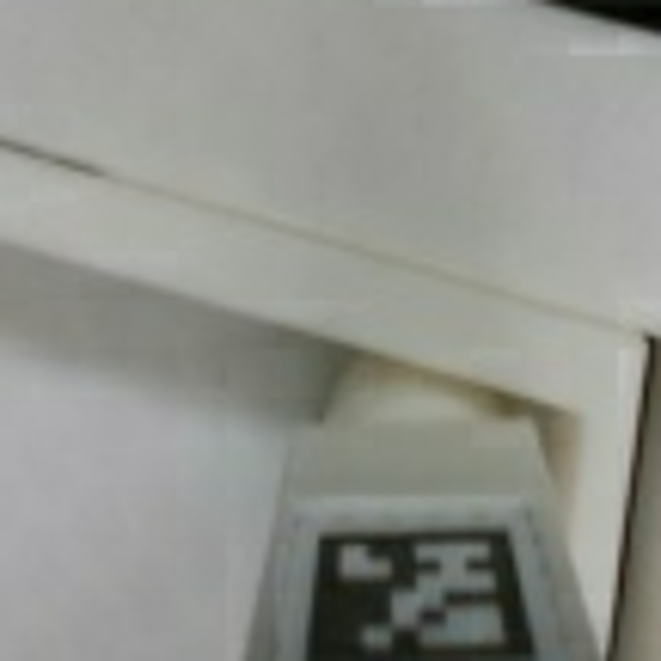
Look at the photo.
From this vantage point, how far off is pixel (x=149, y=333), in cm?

14.6

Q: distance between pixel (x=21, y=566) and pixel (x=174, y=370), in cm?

3.0

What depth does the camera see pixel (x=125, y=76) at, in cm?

11.8

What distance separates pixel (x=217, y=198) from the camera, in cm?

11.9

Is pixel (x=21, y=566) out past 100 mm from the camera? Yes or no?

yes

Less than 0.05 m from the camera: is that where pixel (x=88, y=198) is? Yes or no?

no

